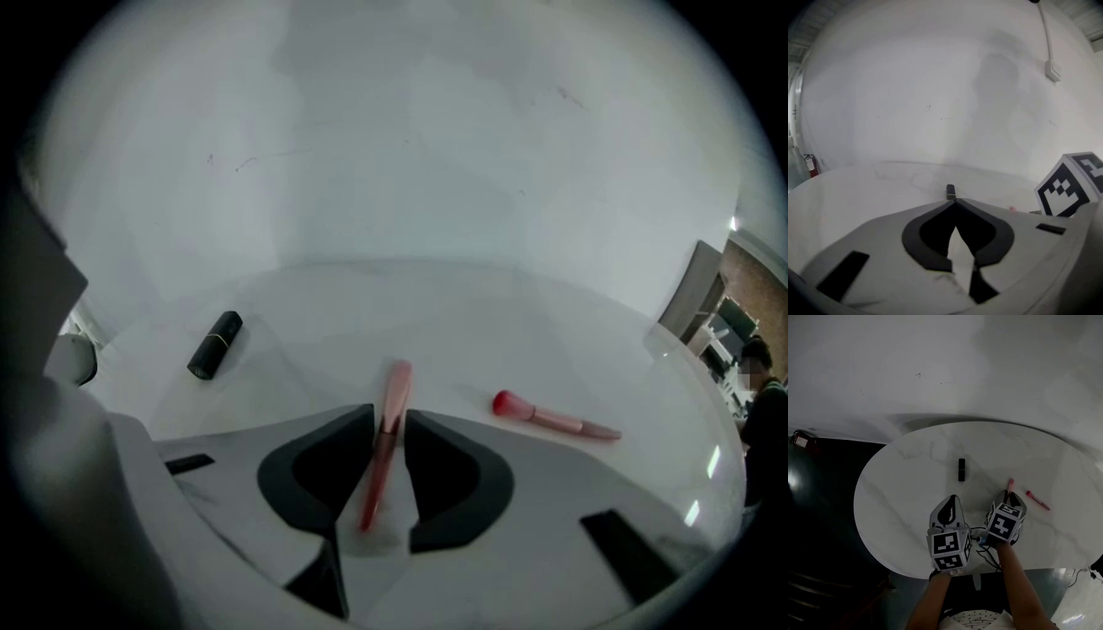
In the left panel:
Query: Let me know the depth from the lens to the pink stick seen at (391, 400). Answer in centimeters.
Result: 11.2 cm
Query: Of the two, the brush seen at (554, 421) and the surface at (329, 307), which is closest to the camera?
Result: the brush seen at (554, 421)
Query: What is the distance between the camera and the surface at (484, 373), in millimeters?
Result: 128 mm
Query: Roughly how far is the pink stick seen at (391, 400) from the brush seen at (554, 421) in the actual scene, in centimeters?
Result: 11.2 cm
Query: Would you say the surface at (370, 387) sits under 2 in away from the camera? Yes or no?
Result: no
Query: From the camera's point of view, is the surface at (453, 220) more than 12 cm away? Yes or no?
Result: yes
